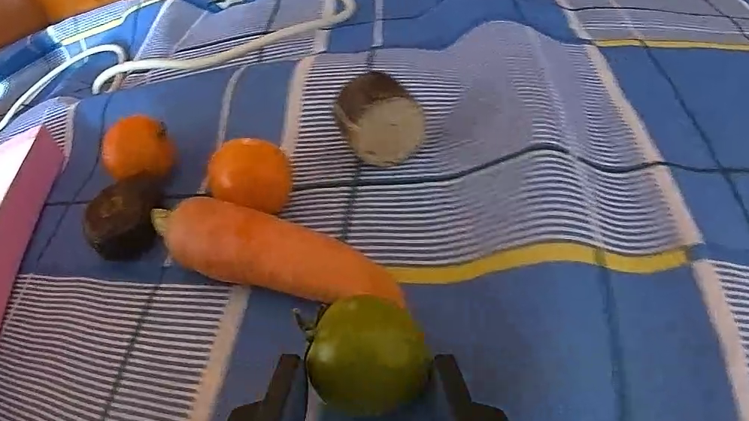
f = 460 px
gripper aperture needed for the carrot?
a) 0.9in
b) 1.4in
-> a
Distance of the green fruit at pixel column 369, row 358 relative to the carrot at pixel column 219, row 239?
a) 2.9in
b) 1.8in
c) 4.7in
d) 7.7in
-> a
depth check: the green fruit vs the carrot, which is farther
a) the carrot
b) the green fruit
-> a
